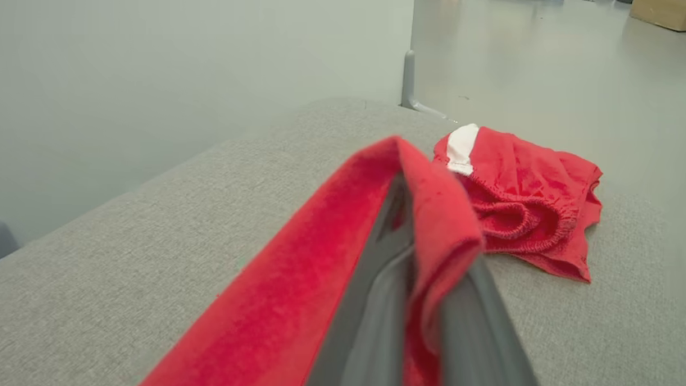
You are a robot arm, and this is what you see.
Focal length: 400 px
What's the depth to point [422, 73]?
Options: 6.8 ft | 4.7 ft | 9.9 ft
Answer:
6.8 ft
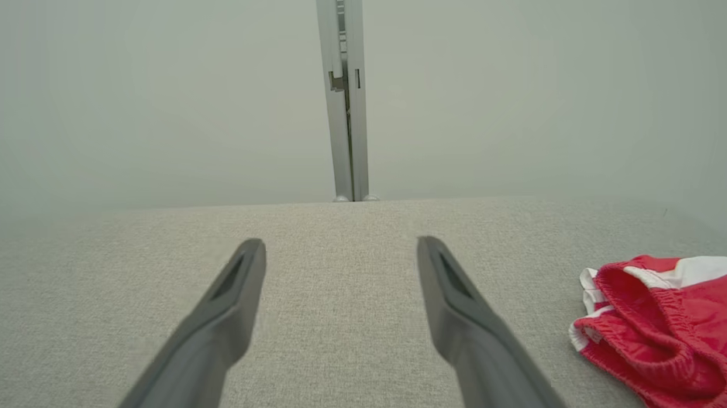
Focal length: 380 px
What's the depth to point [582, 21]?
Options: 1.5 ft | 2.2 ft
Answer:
2.2 ft
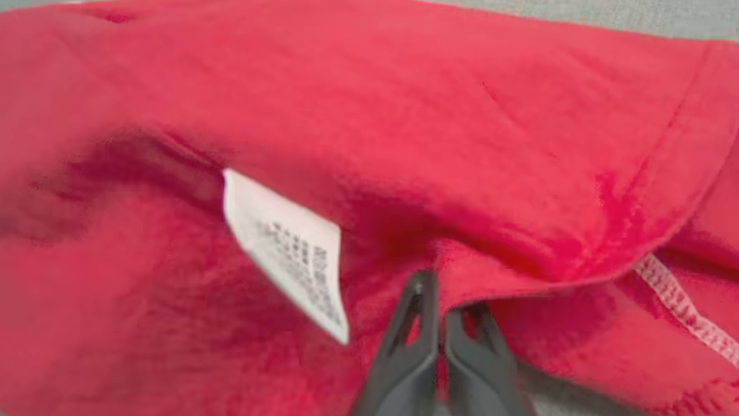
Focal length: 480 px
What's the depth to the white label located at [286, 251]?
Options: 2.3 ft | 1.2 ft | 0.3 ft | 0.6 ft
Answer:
0.3 ft
